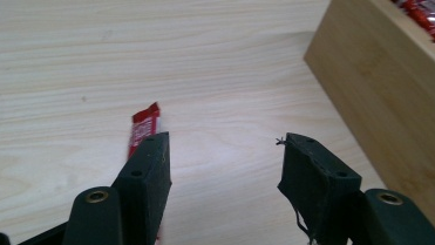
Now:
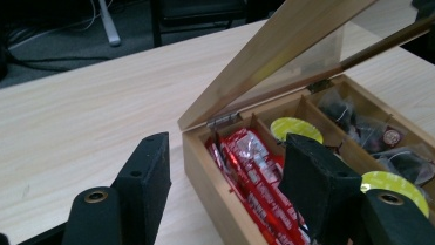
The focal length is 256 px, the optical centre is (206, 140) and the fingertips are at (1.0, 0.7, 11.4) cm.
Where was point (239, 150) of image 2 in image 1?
[428, 11]
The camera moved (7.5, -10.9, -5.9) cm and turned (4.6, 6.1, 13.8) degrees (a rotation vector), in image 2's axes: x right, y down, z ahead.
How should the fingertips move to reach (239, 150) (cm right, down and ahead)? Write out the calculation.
In image 1: (428, 11)
Lens distortion: small
Without the rotation = (428, 11) rotated by (-4.6, -6.1, -13.8) degrees = (347, 4)
Shift in y = 4 - 150 = -146 px
Pixels from centre = 4 - 140 = -136 px
Depth = (focal length * move down - pixels from centre * move ahead) / shift = (256 * (-10.9) - (-136) * (-5.9)) / (-146) = (-2790.4 - 802.4) / (-146) = -3592.8 / (-146) = 24.6 cm
Right of the camera = (x - centre x) * depth / focal length = (239 - 206) * 24.6 / 256 = 3.2 cm
Down from the camera = (y - centre y) * depth / focal length = (150 - 140) * 24.6 / 256 = 1.0 cm
From the fingertips = (right, down, depth) - fingertips = (3.2, 1.0, 24.6) - (1.0, 0.7, 11.4) = (2.2, 0.3, 13.2) cm
Would closing now pinch that exact spot? no
